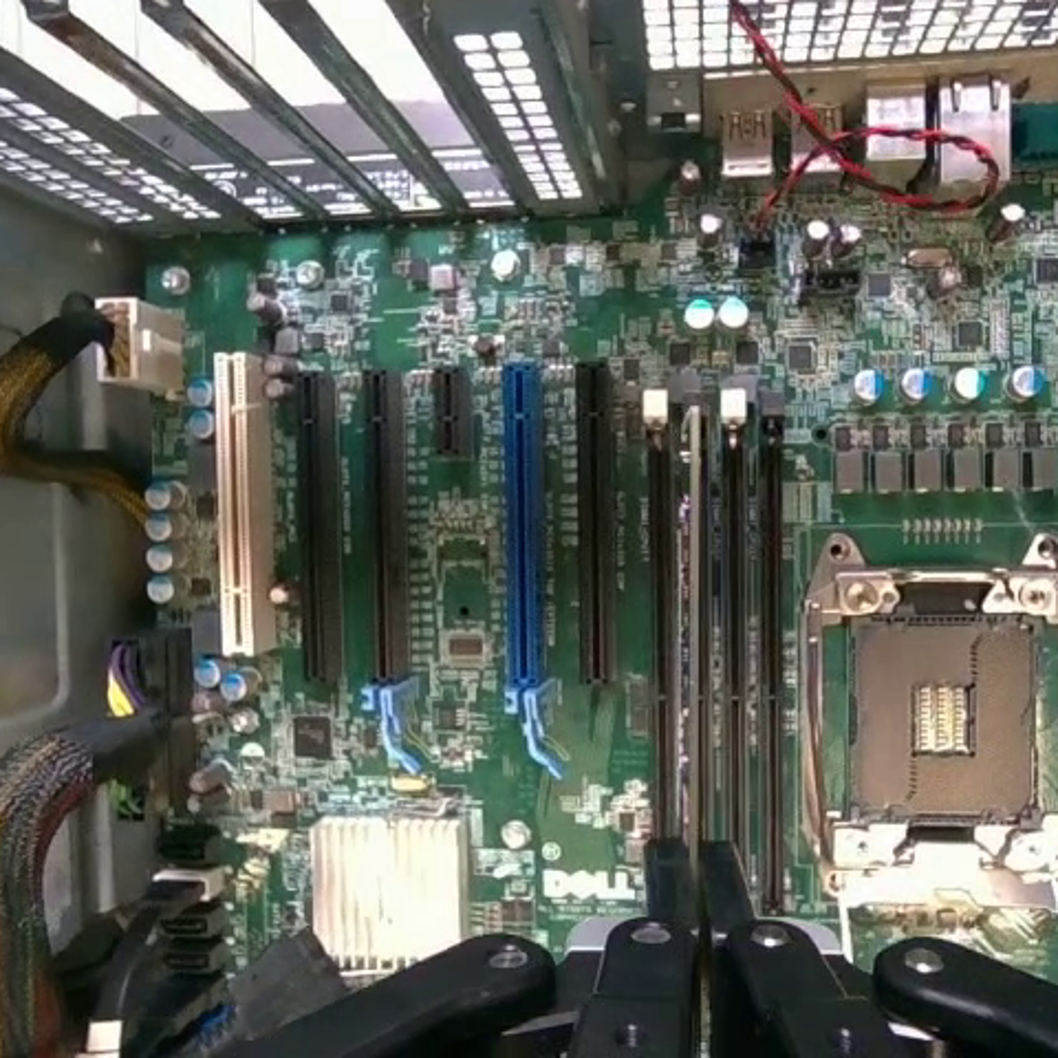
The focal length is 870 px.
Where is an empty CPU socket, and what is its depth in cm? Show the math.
Pixel: (942, 704)
Edges: (944, 620), (944, 823)
Apparent size = 823 − 620 = 203 px
True size ≈ 5.7 cm
Distance from the camera = focal length × true size ÷ apparent size = 870 × 5.7 ÷ 203 = 24.4 cm
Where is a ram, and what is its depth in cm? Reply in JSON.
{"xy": [697, 618], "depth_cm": 24.4}
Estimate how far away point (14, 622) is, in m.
0.220
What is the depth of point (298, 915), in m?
0.263
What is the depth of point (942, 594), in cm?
24.0
